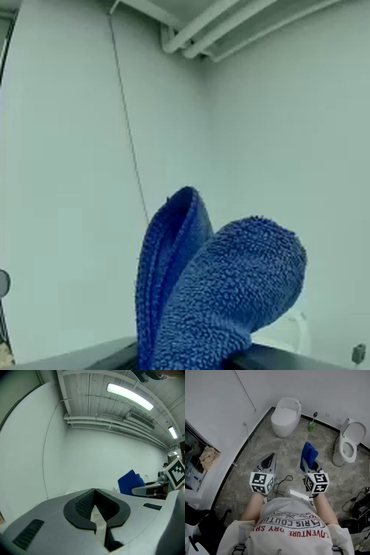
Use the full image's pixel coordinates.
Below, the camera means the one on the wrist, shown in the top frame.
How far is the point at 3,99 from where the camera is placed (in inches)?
38.11

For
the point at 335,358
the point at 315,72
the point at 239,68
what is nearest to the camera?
the point at 335,358

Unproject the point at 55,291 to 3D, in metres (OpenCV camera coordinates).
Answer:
(-0.623, 0.490, 0.919)

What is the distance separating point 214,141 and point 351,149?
3.612 feet

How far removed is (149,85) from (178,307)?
178.7 centimetres

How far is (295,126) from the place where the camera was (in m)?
1.52

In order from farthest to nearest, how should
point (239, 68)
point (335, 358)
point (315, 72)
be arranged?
point (239, 68)
point (315, 72)
point (335, 358)

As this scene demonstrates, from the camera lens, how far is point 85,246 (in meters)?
1.09

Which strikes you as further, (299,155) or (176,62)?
(176,62)

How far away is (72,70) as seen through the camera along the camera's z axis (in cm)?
126.5

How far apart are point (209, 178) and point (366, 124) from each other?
1.17 meters

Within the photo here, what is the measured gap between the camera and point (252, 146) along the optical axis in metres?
1.76

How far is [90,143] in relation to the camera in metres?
1.25

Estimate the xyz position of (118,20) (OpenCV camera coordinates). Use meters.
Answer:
(-0.492, -1.294, 1.612)

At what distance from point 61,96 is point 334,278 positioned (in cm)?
194.3

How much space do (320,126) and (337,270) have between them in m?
0.92

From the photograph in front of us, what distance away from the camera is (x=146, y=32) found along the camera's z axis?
5.849ft

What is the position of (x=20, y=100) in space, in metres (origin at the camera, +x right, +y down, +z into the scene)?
(-0.833, -0.464, 1.028)

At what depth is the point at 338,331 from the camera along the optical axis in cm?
110.3

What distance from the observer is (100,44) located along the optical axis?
57.11 inches

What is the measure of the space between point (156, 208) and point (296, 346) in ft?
3.77

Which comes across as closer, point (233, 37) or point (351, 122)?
point (351, 122)

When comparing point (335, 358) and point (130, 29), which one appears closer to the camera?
point (335, 358)
